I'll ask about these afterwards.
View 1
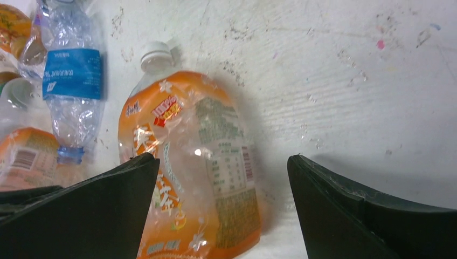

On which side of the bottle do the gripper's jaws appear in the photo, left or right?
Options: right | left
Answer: right
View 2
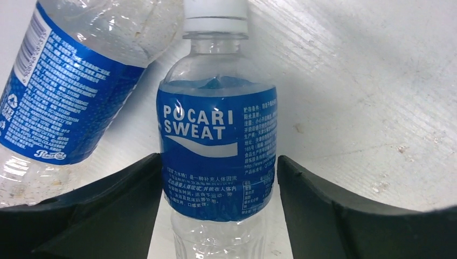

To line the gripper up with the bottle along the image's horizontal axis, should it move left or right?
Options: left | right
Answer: left
